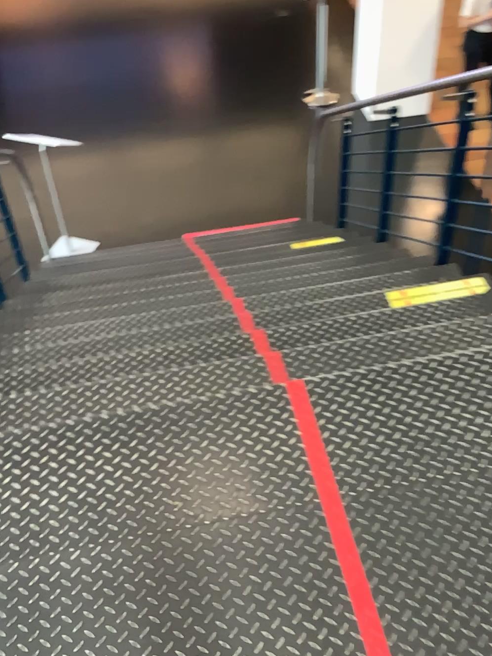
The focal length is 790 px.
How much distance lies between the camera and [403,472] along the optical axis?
1.90 m

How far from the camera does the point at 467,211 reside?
11.4 ft

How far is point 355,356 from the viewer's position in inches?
94.2

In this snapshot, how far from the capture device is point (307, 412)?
2034 mm

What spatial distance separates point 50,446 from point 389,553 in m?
0.92

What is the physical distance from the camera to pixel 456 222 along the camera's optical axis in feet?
11.7

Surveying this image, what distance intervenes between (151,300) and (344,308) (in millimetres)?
1091

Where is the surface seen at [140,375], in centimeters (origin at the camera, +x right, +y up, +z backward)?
(-34, -15, -254)

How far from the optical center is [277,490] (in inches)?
74.1

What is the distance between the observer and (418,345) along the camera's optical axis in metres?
2.41

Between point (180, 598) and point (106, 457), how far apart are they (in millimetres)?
459

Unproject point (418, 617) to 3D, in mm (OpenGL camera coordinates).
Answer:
(362, -606, -1634)

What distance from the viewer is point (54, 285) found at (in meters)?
4.65

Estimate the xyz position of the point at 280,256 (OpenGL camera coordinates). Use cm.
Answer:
(20, 41, -457)

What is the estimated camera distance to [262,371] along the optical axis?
239 cm

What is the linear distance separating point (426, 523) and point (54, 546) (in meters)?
0.85

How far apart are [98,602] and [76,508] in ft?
0.83
